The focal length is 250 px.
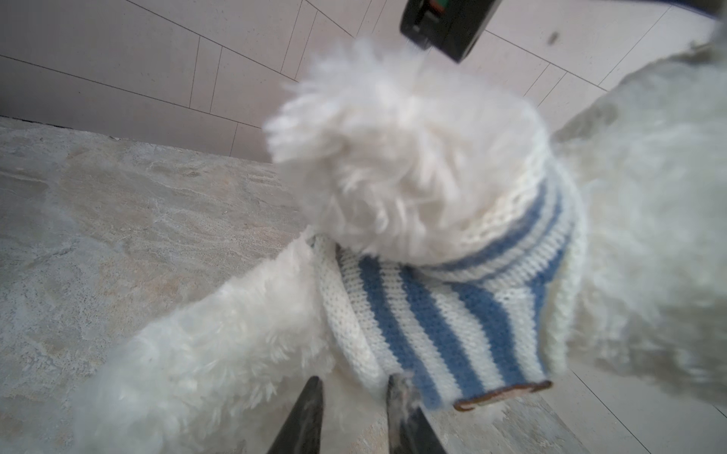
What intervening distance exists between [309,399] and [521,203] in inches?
3.08

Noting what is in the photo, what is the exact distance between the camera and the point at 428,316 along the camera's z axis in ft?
0.26

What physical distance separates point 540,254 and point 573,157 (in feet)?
0.14

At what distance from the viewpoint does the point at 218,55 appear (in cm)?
48.0

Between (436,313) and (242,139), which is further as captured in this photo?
(242,139)

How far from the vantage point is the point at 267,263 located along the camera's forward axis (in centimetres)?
11.4

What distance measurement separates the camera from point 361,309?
84 millimetres

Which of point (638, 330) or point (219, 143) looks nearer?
point (638, 330)

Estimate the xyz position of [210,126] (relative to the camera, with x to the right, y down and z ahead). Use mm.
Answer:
(-300, -237, 551)

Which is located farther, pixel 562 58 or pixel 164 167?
pixel 562 58

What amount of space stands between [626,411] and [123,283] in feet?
2.68

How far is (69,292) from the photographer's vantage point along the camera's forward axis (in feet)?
0.80

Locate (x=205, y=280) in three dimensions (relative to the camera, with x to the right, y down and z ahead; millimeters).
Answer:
(-183, 43, 323)

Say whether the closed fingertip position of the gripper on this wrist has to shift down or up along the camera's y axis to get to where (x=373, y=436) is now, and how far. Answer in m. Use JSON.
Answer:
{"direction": "down", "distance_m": 0.158}

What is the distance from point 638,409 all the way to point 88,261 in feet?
2.83

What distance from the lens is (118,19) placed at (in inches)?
15.11

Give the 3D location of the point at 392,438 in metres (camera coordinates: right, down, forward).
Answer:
(0.013, 0.057, 0.081)

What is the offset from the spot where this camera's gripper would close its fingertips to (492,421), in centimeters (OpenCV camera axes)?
(22.9, 21.5, 31.5)

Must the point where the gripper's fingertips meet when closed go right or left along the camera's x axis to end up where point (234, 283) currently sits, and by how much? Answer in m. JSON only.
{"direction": "left", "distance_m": 0.050}

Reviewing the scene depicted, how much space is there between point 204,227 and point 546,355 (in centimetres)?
41.2

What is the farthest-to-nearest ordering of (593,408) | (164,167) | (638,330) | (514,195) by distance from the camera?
1. (593,408)
2. (164,167)
3. (638,330)
4. (514,195)

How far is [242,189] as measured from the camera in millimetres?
490

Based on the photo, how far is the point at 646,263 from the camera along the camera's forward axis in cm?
7.3

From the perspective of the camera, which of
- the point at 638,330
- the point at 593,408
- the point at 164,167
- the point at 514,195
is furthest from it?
the point at 593,408

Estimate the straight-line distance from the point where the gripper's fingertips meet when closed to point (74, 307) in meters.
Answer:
0.29

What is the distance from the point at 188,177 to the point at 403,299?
1.558ft

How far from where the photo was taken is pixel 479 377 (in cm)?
8.7
